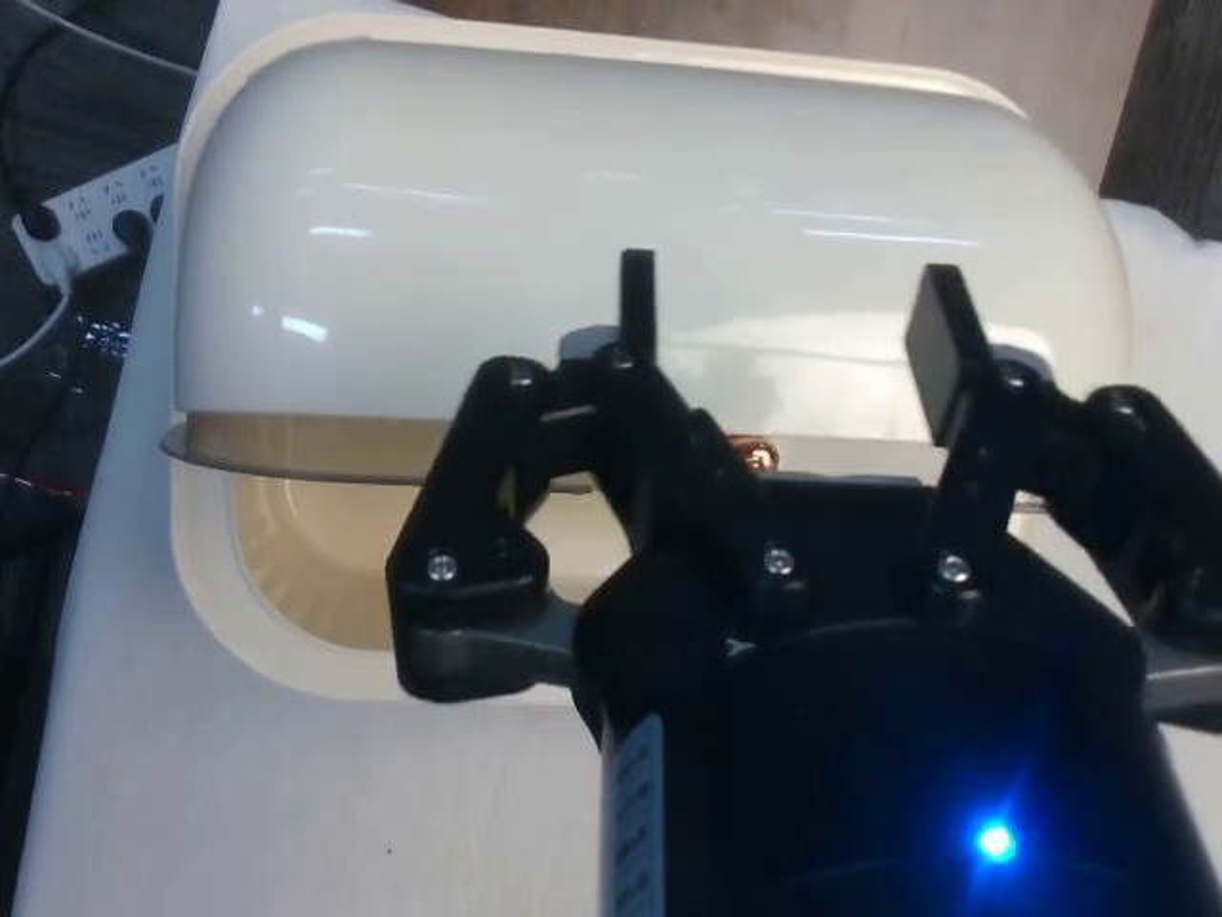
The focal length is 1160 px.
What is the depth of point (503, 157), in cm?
33.7
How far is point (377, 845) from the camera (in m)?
0.616
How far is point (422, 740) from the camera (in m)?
0.613
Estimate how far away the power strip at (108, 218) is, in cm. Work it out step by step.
Actual span ≈ 8.5 cm
Opposite edges: (92, 182), (125, 255)
Apparent span = √((125 − 92)² + (255 − 182)²) = 80 px
Depth = focal length × actual span / apparent span = 1160 × 8.5 / 80 = 123.2 cm
